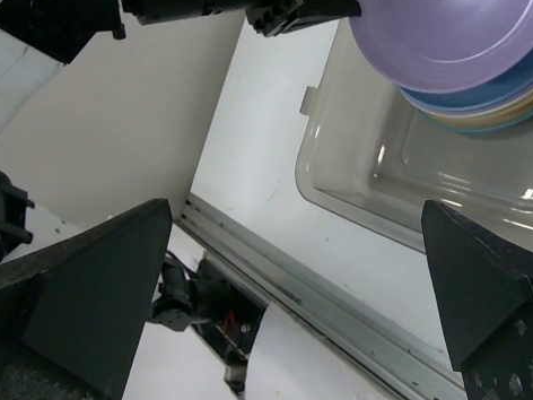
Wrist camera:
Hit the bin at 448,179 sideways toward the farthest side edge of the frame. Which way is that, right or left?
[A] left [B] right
[A] left
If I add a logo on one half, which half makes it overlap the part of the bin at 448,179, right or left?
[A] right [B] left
[A] right
